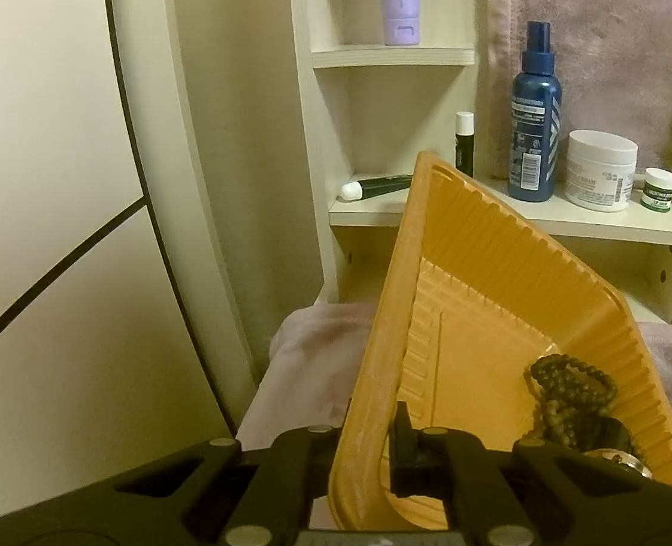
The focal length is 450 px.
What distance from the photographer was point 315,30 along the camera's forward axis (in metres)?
0.300

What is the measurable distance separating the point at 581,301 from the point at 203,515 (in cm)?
33.4

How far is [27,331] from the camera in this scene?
0.319m

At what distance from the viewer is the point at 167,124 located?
16.25 inches

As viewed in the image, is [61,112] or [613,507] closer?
[613,507]

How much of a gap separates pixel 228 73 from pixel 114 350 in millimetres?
306

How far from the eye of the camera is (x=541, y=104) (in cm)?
30.8

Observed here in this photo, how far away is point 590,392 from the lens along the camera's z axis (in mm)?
262

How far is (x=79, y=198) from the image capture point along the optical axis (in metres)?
0.366

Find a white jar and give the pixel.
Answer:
[601, 169]

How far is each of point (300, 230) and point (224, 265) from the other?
10.0 centimetres

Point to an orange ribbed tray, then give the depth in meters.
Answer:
(486, 293), 0.324 meters

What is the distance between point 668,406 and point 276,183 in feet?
1.375

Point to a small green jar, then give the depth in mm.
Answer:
[657, 187], 319 mm

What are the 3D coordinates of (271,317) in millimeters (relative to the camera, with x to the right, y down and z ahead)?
(-85, 58, 588)

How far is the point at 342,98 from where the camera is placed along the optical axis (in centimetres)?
38.1

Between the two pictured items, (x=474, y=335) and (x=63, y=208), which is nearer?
(x=474, y=335)

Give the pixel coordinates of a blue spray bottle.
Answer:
(536, 117)

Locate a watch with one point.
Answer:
(616, 455)

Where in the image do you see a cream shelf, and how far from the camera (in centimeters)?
(662,223), 31.0 centimeters

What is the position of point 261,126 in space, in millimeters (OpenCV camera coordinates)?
(-78, -151, 442)

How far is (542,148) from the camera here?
1.066ft

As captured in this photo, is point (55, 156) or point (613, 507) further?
point (55, 156)
